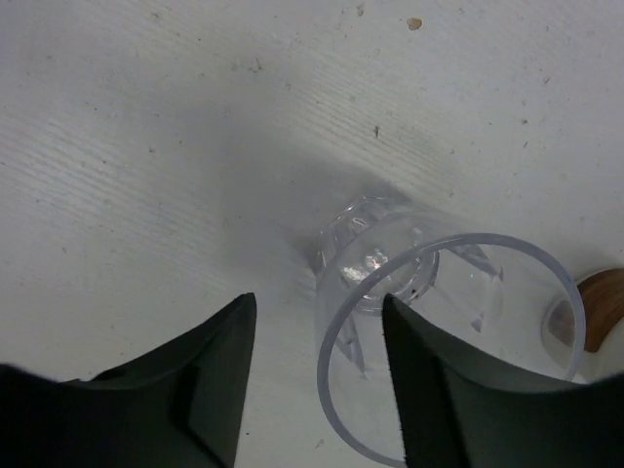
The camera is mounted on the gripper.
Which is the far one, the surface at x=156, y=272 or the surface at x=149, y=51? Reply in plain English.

Of the pair the surface at x=156, y=272 and the surface at x=149, y=51, the one farther out is the surface at x=156, y=272.

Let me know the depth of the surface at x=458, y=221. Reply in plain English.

The surface at x=458, y=221 appears at a camera distance of 19.5 centimeters.

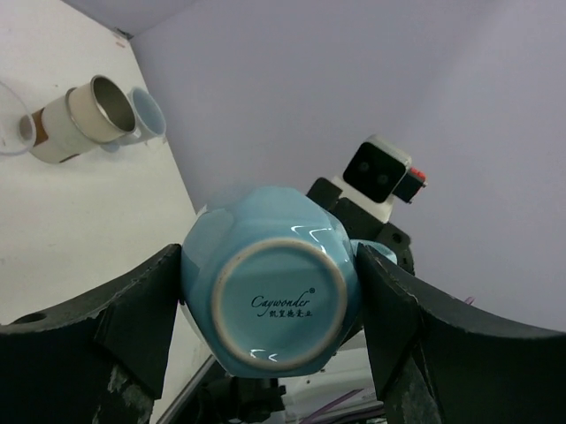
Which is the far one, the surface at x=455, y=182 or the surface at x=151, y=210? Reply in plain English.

Of the pair the surface at x=455, y=182 and the surface at x=151, y=210, the one farther out is the surface at x=455, y=182.

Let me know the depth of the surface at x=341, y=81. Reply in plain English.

The surface at x=341, y=81 appears at a camera distance of 77.3 centimeters.

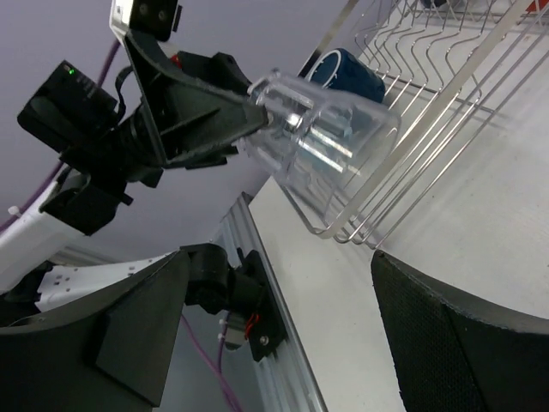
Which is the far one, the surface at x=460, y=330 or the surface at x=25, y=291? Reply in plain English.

Of the pair the surface at x=460, y=330 and the surface at x=25, y=291, the one farther out is the surface at x=25, y=291.

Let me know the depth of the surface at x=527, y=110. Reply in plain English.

The surface at x=527, y=110 appears at a camera distance of 34.3 centimeters.

